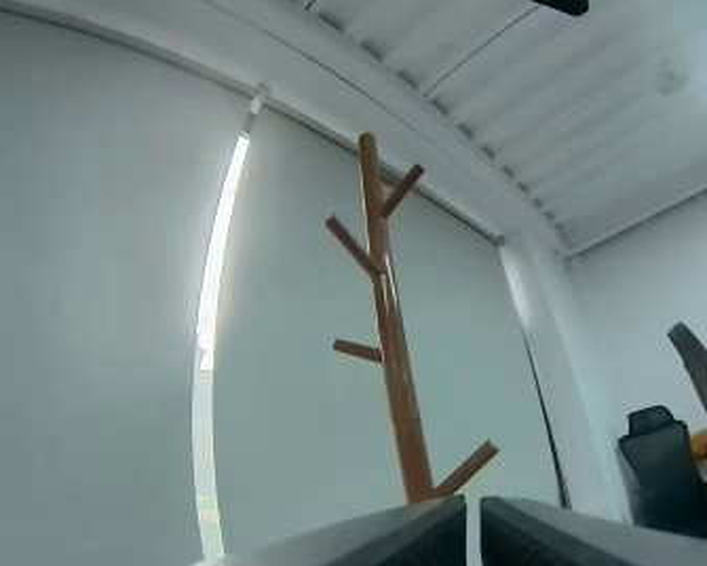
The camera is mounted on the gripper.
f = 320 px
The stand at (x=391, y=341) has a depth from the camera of 38cm.
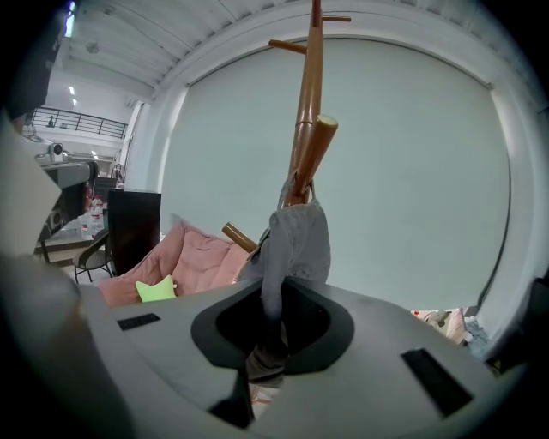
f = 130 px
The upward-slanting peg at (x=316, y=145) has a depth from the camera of 10cm.
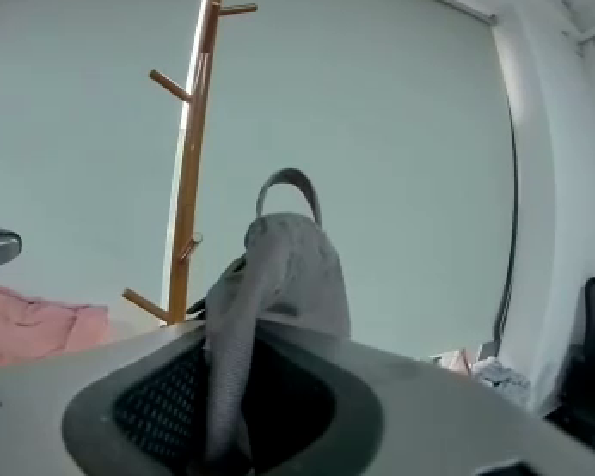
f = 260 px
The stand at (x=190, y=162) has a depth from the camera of 40cm.
